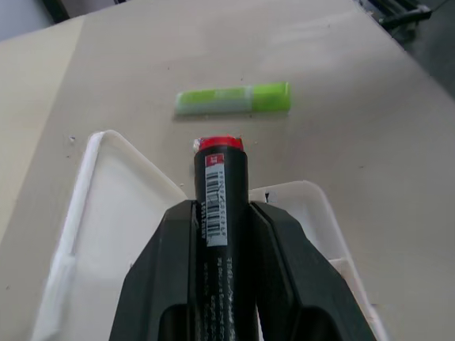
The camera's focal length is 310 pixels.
Q1. What's the depth of the green highlighter in this frame?
[a] 14 centimeters
[b] 7 centimeters
[c] 58 centimeters
[d] 28 centimeters
A1. d

Q2. Need the green highlighter's length.
[a] 12 centimeters
[b] 24 centimeters
A2. a

